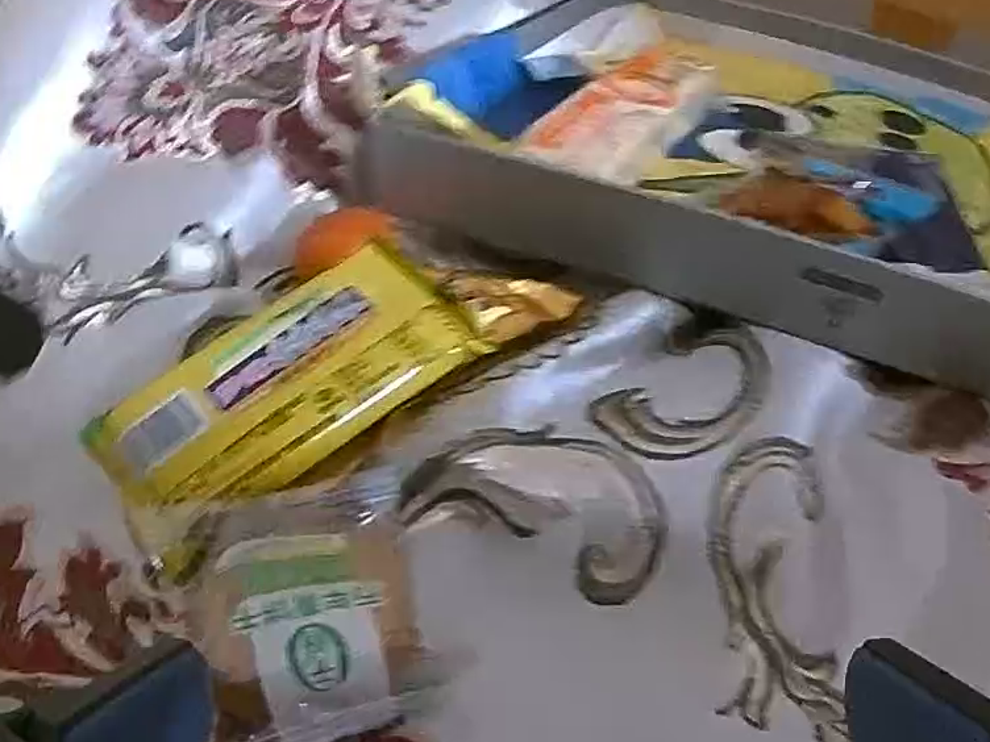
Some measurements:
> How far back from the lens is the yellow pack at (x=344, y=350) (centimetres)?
About 26.5 cm
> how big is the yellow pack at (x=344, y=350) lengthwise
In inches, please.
About 4.0 in
